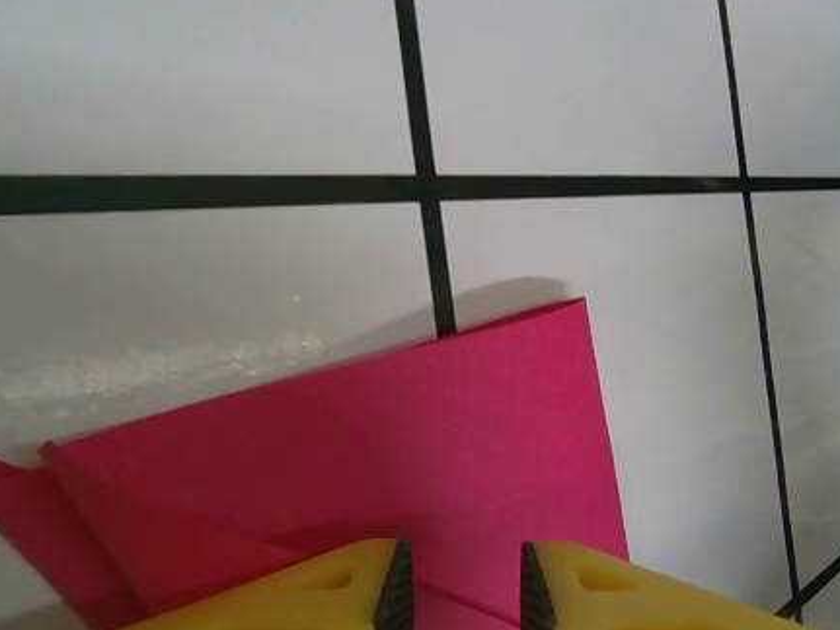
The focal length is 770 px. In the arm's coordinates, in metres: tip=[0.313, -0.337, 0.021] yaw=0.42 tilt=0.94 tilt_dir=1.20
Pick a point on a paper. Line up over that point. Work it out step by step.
Paper: at (460, 445)
Going straight down, the gripper lands at: (402, 561)
Gap right in the image ≈ 0.010 m
Gap up in the image ≈ 0.015 m
Image right, in the arm's axes = (cos(yaw), sin(yaw)) = (cos(0.42), sin(0.42)) = (0.913, 0.408)
Image up, in the arm's axes = (-sin(yaw), cos(yaw)) = (-0.408, 0.913)
Move = gap right · image right + gap up · image up = 0.010 · (0.913, 0.408) + 0.015 · (-0.408, 0.913) = (0.003, 0.018) m
New position = tip + move = (0.313, -0.337) + (0.003, 0.018) = (0.316, -0.319) m
Distance to move = √(0.003² + 0.018²) = 0.018 m
Lined up already (within 0.02 m)? 0.018 < 0.02, so yes
